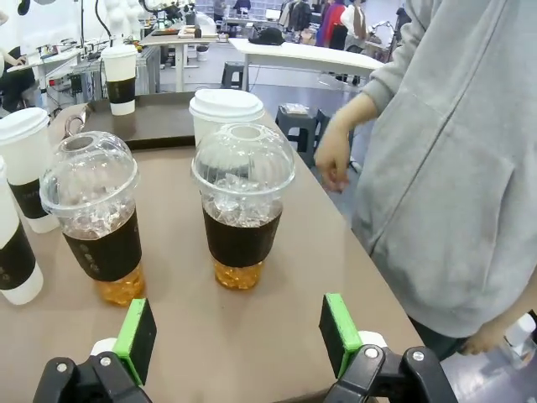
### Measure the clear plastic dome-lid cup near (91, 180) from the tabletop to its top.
about 17.6 cm

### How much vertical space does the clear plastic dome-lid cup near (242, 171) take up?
about 17.5 cm

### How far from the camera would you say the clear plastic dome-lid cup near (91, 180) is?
about 19.9 cm

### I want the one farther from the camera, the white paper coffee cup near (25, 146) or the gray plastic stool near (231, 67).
the gray plastic stool

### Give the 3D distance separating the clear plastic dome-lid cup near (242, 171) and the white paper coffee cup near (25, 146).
about 27.4 cm

